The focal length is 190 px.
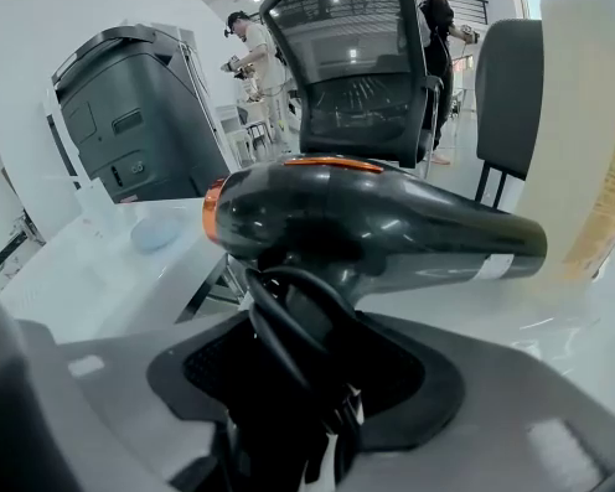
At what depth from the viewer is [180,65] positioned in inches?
16.20

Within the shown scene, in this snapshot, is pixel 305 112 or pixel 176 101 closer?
pixel 176 101

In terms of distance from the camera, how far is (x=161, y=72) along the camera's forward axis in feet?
1.174

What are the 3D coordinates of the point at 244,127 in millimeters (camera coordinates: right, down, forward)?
(-894, -1661, 2226)

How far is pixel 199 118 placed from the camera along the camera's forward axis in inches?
22.85

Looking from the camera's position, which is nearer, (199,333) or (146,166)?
(199,333)

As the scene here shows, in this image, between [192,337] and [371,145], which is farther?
[371,145]

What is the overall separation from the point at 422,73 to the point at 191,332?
667 mm

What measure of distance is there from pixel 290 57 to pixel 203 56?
2.212 m

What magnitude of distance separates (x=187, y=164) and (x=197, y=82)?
1.270 feet

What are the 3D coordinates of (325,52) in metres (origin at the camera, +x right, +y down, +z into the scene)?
(0.059, -0.581, 0.388)

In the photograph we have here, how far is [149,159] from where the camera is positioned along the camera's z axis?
1.565 feet

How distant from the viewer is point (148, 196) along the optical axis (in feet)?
1.803

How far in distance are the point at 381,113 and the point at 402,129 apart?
3.39 inches

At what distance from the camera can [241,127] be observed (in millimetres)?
2014

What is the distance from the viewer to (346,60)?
0.386 meters

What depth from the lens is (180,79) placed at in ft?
1.435

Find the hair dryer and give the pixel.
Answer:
(376,226)
